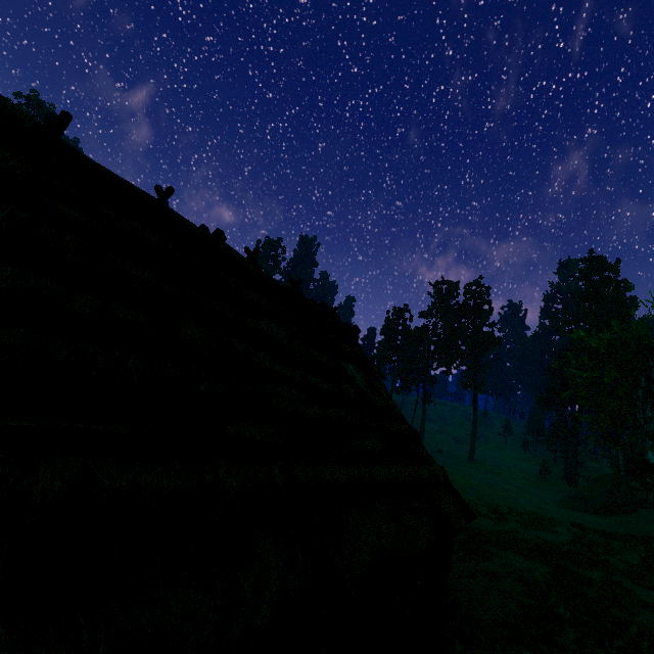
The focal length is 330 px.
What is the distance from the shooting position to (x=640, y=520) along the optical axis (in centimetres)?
3117

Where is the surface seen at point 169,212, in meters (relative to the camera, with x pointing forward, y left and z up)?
(5.66, 2.73, 1.99)

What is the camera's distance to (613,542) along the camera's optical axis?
949 inches

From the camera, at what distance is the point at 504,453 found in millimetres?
73812

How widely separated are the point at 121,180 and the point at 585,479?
81295mm

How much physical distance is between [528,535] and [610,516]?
22427 millimetres

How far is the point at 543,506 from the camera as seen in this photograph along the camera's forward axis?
35031 millimetres

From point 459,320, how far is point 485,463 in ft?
89.9

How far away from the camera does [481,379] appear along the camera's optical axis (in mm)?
62031

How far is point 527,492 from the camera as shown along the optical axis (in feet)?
135

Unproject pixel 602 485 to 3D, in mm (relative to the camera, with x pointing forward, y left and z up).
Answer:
(36250, -30529, -17615)

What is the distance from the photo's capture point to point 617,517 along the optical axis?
1296 inches

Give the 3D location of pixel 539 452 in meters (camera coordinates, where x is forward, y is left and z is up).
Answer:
(76.69, -49.73, -29.36)

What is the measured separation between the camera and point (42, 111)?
73.4 metres

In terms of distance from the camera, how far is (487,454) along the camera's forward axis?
71.6 m
